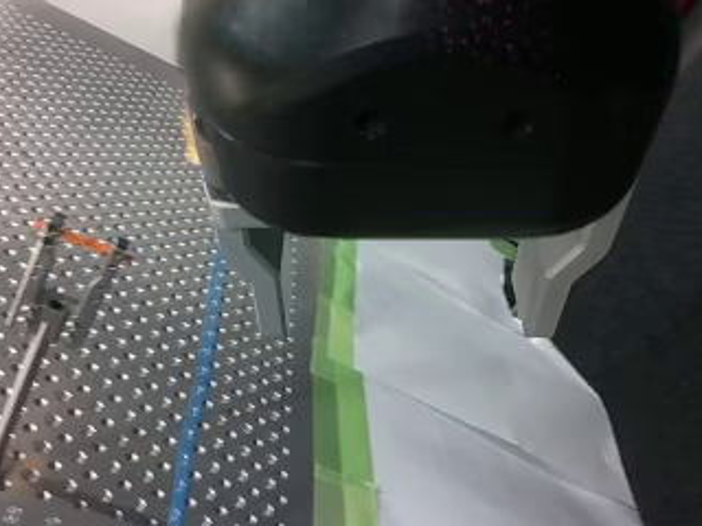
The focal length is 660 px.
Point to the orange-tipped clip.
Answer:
(77, 242)

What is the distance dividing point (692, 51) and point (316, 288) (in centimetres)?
89.5

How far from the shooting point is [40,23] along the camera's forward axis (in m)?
0.773

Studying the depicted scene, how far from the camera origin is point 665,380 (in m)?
0.730

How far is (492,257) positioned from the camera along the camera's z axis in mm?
986

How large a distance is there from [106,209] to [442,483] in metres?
0.361

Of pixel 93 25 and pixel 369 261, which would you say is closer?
pixel 369 261

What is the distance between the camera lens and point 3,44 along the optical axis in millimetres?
693

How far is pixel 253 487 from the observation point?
1.407 feet

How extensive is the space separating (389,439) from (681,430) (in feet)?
1.123

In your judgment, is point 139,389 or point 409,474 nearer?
point 139,389

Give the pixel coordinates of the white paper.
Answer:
(435, 362)

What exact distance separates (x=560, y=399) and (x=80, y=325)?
0.602m

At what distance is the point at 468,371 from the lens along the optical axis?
69.4 cm

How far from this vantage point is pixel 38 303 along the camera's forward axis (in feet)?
0.955

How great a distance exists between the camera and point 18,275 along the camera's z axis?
1.527 ft

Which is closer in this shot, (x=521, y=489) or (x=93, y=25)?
(x=521, y=489)

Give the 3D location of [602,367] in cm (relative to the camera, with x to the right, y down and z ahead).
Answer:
(31.0, 12.9, 81.8)

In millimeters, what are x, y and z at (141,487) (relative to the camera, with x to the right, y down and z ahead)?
(-122, 132, 389)
